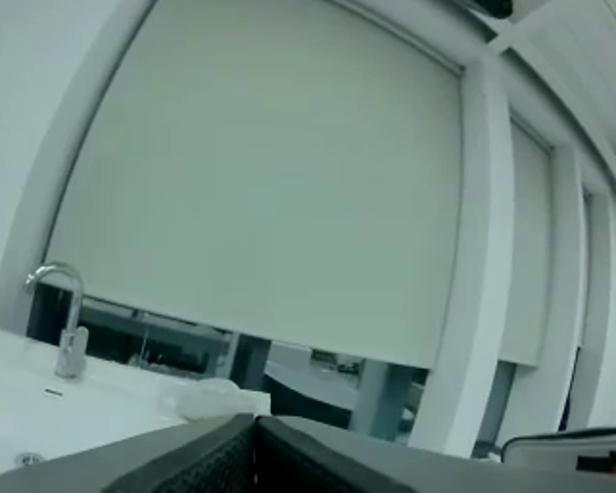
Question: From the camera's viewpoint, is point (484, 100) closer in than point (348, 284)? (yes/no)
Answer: No

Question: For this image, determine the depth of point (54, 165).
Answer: 63.4 centimetres

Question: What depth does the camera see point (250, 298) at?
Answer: 89.3 centimetres

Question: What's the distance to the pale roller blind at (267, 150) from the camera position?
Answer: 98.1 centimetres

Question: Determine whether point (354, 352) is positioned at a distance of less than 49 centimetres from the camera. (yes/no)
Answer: No

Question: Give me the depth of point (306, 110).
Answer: 106.5 centimetres

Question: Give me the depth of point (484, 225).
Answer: 121.8 centimetres

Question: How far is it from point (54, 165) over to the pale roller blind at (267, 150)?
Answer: 68.2 centimetres

